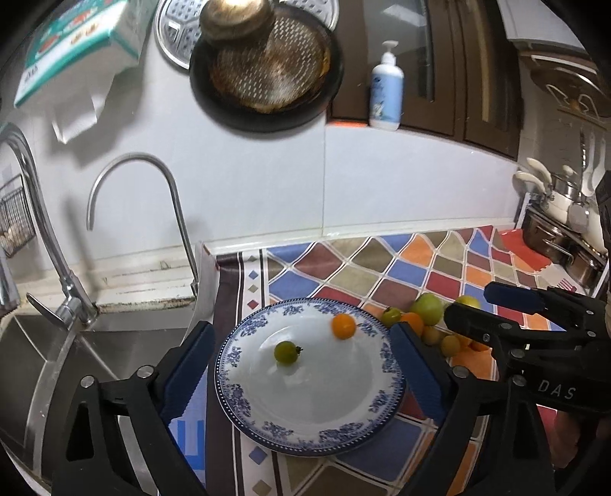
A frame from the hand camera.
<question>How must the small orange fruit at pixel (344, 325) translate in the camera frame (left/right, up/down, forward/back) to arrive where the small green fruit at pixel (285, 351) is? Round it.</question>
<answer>Left: 7 cm, down: 2 cm and back: 3 cm</answer>
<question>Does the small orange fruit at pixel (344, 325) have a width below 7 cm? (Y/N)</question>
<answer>Y</answer>
